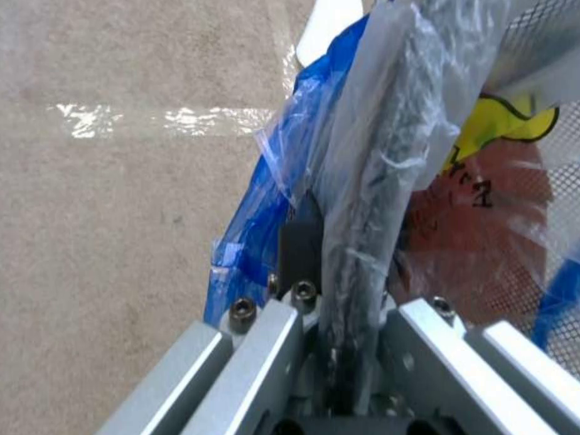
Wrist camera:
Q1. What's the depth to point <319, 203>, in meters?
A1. 0.126

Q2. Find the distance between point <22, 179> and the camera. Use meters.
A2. 0.391

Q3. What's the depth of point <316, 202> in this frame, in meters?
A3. 0.128

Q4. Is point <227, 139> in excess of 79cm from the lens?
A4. No

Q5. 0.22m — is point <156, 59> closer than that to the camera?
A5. No

